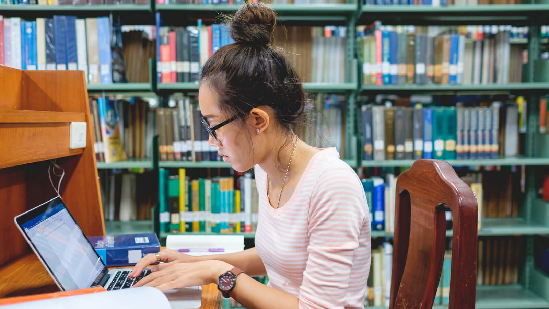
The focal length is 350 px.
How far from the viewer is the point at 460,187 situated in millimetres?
571

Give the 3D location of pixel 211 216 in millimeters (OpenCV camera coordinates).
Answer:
(-338, 334, 1869)

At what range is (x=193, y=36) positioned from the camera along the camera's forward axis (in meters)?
1.82

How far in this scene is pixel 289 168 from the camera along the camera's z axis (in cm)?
91

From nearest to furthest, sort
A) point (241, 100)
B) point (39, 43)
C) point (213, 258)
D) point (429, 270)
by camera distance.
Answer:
point (429, 270) < point (241, 100) < point (213, 258) < point (39, 43)

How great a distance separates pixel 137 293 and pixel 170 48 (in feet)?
4.92

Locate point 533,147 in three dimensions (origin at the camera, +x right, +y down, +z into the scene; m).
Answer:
(1.50, -0.04, 2.02)

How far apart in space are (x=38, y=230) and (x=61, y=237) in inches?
3.0

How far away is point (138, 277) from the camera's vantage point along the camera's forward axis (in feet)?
2.91

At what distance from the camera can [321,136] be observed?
103cm

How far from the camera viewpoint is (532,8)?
5.91 feet

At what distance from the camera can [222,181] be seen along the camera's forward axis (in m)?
1.85

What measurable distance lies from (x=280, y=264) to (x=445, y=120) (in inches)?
56.9

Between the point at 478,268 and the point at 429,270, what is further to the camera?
the point at 478,268

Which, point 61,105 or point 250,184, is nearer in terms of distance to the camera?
point 61,105

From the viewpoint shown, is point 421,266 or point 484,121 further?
point 484,121

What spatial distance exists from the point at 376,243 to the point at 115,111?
166 centimetres

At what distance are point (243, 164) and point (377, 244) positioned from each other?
1.47 m

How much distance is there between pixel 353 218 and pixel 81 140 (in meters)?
0.84

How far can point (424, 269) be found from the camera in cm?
69

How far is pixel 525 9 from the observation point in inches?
71.2

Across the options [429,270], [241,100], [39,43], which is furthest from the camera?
[39,43]

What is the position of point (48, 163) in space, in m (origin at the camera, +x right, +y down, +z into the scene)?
(-0.70, 0.03, 1.08)
